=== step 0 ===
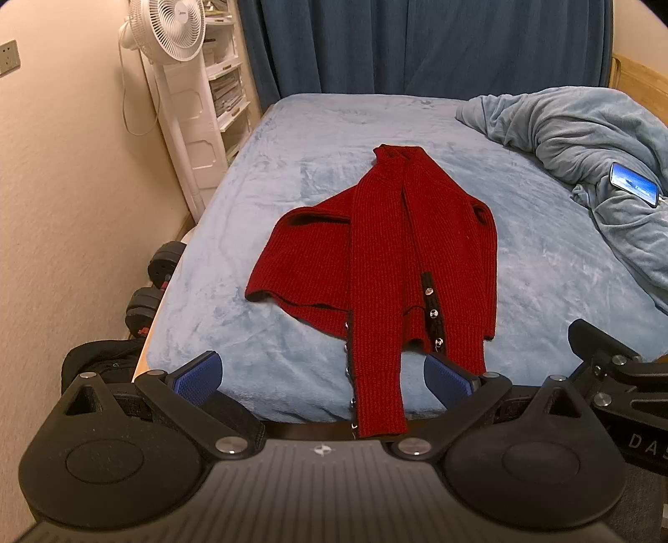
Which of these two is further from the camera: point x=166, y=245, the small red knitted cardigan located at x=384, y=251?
Point x=166, y=245 is farther.

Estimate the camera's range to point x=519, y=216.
Point x=519, y=216 sits about 629 millimeters away.

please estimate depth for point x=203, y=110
The depth is 1041 millimeters.

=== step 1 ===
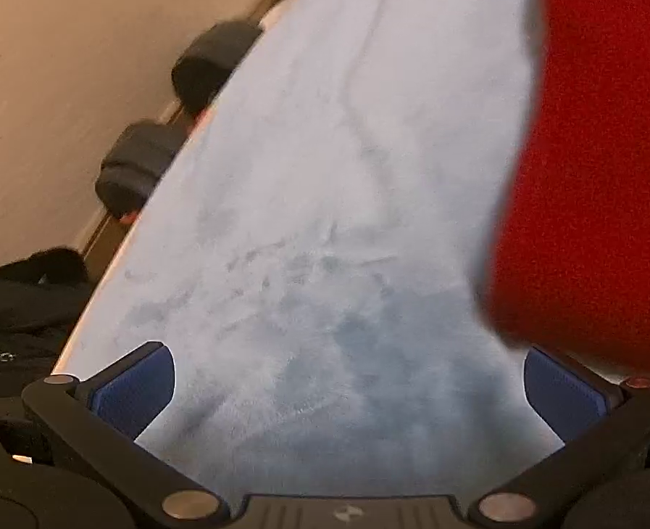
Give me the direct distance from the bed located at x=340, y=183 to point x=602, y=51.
approx 156 millimeters

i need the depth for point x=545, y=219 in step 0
It's 618 millimeters away.

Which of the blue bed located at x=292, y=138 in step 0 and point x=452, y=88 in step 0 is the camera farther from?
Farther: point x=452, y=88 in step 0

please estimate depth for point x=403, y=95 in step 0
1390 millimeters, roughly.

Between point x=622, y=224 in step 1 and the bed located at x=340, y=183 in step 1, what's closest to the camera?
Point x=622, y=224 in step 1.

